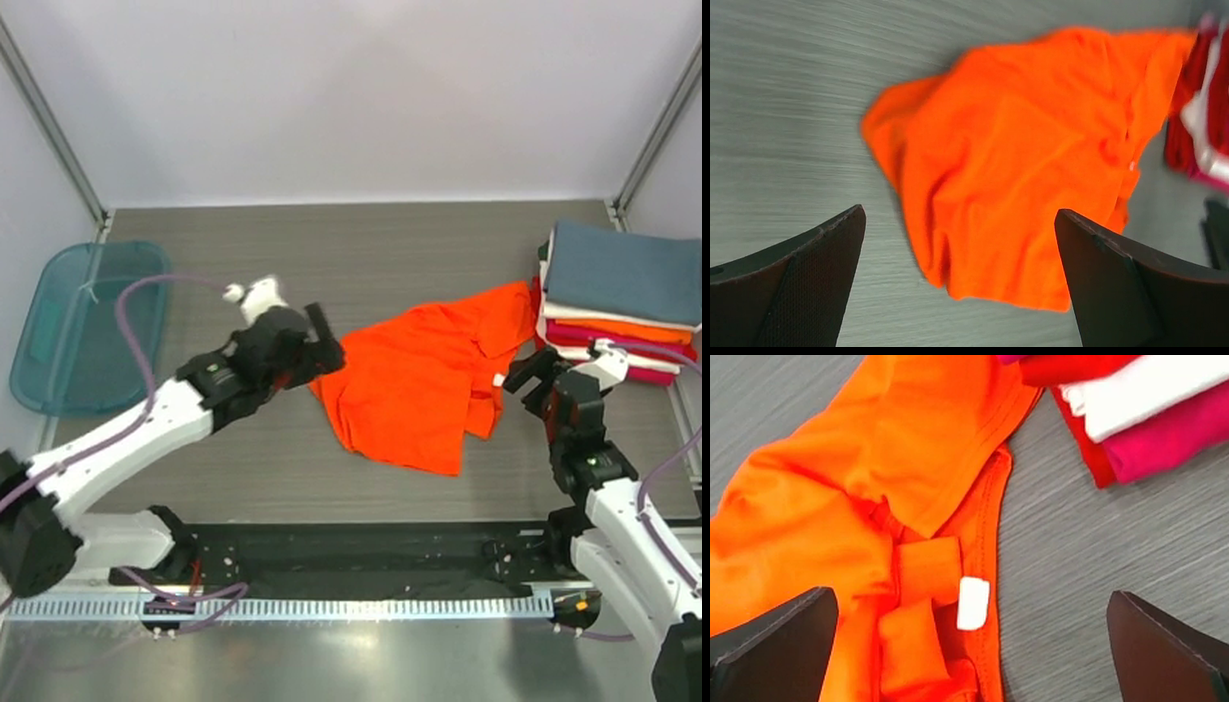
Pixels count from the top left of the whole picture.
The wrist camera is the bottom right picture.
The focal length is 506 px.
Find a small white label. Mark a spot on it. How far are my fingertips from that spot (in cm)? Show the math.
Where the fingertips would meet: at (968, 603), depth ≈ 14.9 cm
Small white label: at (972, 604), depth ≈ 25.4 cm
Forward = object depth - fingertip depth = 25.4 - 14.9 = 10.5 cm
Right of the fingertips ≈ 0.0 cm
Down from the fingertips ≈ 1.4 cm
Total distance = sqrt(forward^2 + right^2 + down^2) = sqrt(10.5^2 + 0.0^2 + 1.4^2) = 10.6 cm
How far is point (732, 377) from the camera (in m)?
0.43
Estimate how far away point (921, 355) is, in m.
0.30
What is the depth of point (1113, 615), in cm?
14.6
